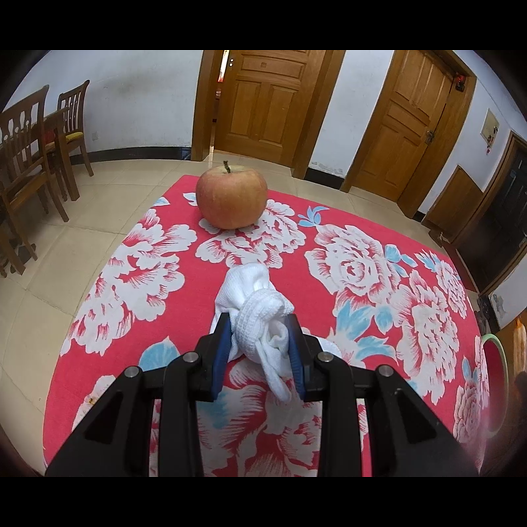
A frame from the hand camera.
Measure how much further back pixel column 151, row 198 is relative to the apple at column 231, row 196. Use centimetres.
Around 93.9 centimetres
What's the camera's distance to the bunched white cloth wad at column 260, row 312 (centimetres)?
Around 10.6 centimetres
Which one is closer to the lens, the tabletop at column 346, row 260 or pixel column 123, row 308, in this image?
Pixel column 123, row 308
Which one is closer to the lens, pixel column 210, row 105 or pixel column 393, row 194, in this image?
Pixel column 210, row 105
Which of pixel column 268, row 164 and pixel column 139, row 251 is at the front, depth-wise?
Pixel column 139, row 251
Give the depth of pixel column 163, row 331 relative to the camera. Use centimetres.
Around 12.6 centimetres
